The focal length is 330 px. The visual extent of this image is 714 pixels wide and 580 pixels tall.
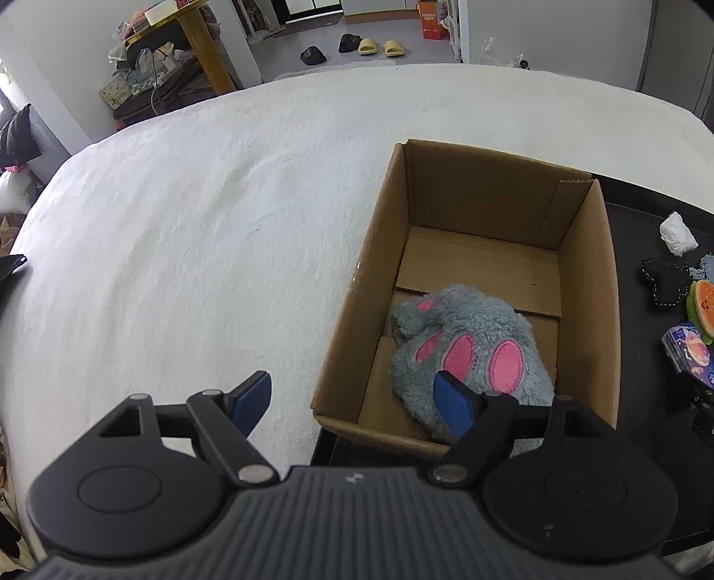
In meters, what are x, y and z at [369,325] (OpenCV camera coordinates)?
(0.010, 0.017, 0.207)

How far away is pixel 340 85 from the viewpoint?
494 millimetres

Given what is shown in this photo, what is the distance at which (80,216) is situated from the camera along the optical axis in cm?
51.0

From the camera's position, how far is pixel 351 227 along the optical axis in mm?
327

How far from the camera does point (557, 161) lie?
0.32m

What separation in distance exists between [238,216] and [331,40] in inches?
82.26

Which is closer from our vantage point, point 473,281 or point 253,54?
point 473,281

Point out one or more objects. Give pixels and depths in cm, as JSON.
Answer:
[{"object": "cardboard box", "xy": [353, 321], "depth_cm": 17.6}, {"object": "white fleecy cover", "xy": [201, 222], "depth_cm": 38.8}, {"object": "cluttered yellow table", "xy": [205, 51], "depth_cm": 77.1}]

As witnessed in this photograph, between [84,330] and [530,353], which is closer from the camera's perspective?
[530,353]

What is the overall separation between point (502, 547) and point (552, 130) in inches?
19.00

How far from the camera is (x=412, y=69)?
0.48 meters

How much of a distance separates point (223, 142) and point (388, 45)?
1486mm

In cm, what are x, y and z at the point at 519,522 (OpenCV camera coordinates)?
(2.9, 3.9, 4.2)

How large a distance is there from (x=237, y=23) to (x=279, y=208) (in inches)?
63.13

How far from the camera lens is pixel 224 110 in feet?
1.79

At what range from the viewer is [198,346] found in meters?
0.30

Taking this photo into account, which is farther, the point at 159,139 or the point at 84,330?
the point at 159,139

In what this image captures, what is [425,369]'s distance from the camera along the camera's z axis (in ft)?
0.59
